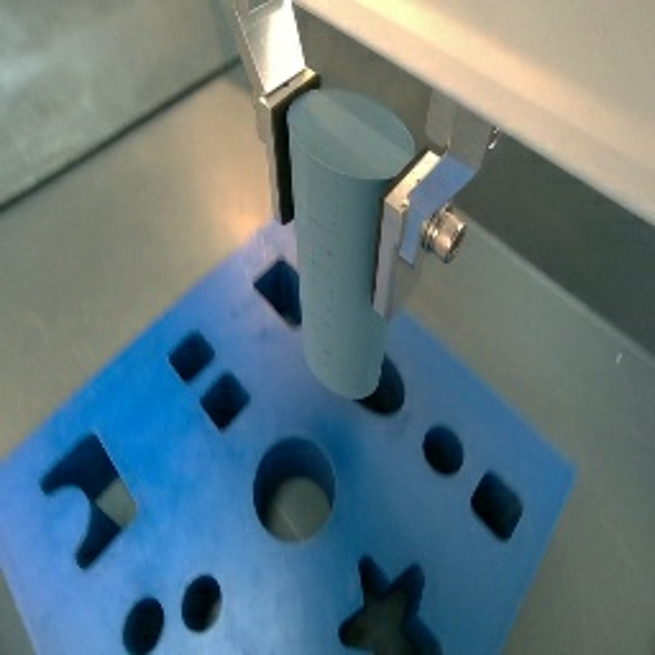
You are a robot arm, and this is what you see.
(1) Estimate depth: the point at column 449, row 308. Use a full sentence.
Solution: Relative to the camera, the point at column 449, row 308 sits at a depth of 0.326 metres.
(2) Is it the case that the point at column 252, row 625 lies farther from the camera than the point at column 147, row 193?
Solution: Nope
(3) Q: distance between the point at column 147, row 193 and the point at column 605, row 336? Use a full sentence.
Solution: As the crow flies, the point at column 147, row 193 to the point at column 605, row 336 is 0.415 metres.
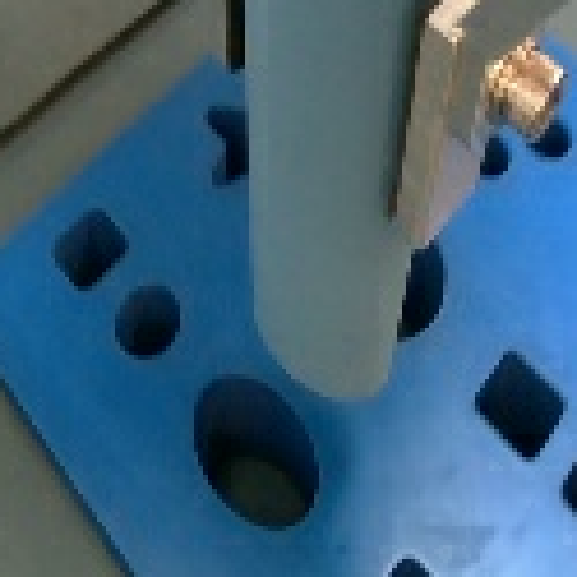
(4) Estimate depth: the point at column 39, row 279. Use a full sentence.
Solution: Relative to the camera, the point at column 39, row 279 sits at a depth of 0.255 metres.
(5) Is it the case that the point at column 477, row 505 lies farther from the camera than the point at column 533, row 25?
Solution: Yep
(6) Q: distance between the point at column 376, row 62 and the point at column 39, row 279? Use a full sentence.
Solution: As the crow flies, the point at column 376, row 62 to the point at column 39, row 279 is 0.173 metres.
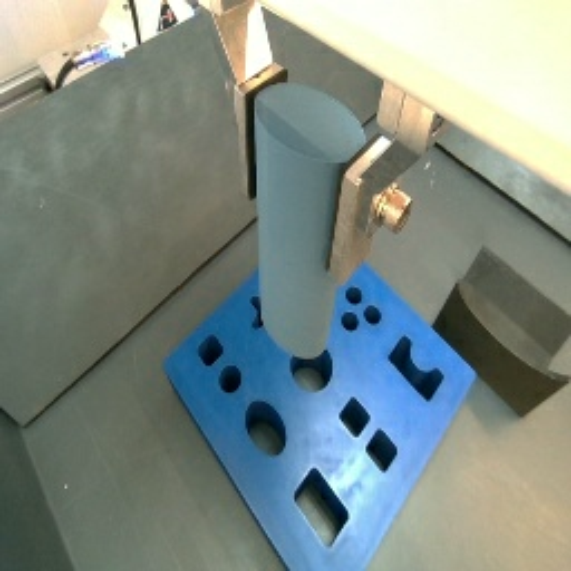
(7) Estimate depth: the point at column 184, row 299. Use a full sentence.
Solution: Relative to the camera, the point at column 184, row 299 sits at a depth of 0.450 metres.
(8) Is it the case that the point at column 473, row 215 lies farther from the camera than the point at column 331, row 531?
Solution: Yep
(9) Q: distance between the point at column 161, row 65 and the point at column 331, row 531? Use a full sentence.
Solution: As the crow flies, the point at column 161, row 65 to the point at column 331, row 531 is 0.431 metres.
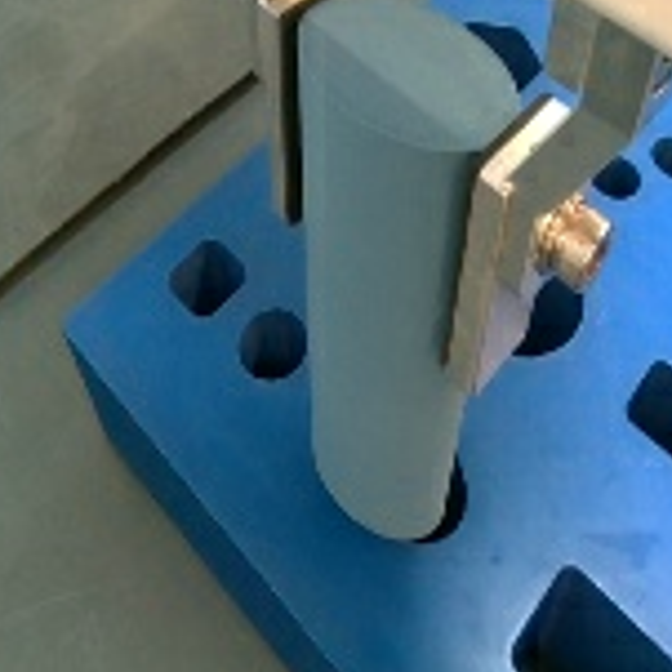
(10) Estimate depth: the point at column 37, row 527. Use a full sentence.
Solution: Relative to the camera, the point at column 37, row 527 sits at a depth of 0.254 metres.
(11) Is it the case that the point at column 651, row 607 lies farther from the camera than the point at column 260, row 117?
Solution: Nope
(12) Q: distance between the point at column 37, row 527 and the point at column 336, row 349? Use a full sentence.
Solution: As the crow flies, the point at column 37, row 527 to the point at column 336, row 349 is 0.160 metres.
